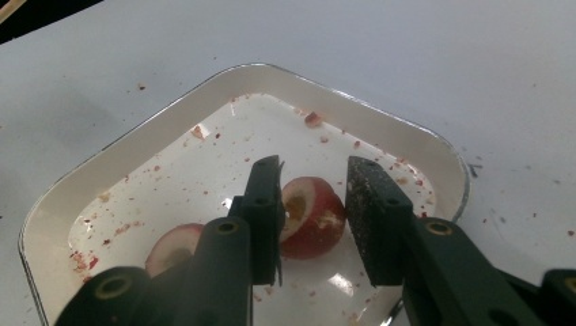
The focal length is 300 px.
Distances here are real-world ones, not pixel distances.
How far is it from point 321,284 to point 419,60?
0.15 meters

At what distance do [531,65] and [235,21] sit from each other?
0.23 metres

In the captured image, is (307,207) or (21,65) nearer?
(307,207)

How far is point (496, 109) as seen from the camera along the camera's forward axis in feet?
0.49

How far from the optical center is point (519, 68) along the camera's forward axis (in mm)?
164

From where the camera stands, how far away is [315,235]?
0.09m

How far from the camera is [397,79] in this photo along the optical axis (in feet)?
0.58

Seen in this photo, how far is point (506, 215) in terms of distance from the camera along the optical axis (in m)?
0.11

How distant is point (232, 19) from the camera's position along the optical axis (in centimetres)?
27.3

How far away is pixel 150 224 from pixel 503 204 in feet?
0.50

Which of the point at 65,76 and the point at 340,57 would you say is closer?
the point at 340,57

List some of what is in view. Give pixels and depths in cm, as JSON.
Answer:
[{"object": "tray", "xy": [379, 113], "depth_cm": 13.5}]

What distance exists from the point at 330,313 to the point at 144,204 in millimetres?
102

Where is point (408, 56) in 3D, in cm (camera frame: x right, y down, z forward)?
(7.8, -6.8, 19.0)

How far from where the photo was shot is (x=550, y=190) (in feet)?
0.38

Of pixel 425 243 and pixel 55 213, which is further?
pixel 55 213

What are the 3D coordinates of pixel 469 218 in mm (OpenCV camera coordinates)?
(71, 22, 115)

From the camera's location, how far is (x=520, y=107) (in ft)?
0.48
